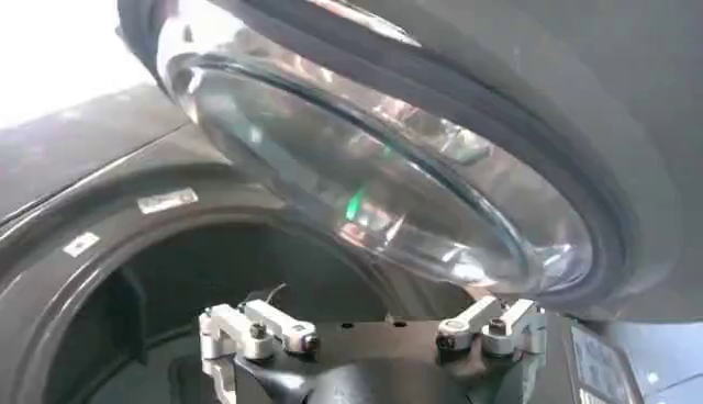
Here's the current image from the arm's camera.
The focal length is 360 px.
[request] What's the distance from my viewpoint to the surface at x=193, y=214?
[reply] 51.3 centimetres.
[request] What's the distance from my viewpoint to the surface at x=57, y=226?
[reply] 42.2 centimetres.
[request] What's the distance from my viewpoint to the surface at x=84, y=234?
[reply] 43.1 centimetres.
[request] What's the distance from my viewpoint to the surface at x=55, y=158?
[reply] 47.5 centimetres.
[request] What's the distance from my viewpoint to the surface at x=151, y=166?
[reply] 51.7 centimetres.
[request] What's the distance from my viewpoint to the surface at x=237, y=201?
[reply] 54.9 centimetres.
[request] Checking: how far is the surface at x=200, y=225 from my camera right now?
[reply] 51.4 centimetres.
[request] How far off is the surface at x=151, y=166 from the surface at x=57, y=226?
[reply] 13.7 centimetres.
